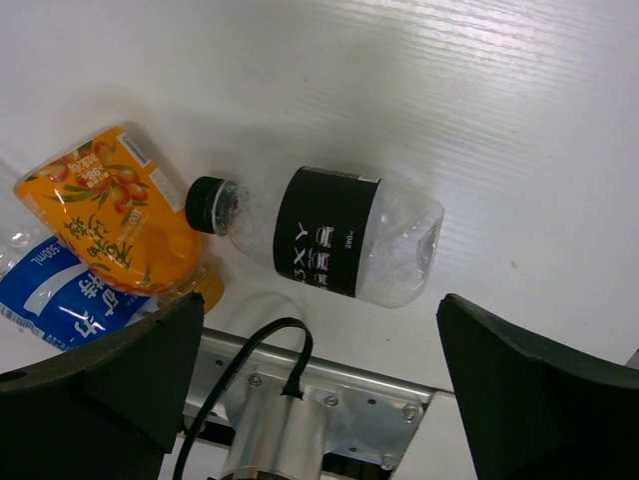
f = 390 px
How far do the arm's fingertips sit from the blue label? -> 17.6 centimetres
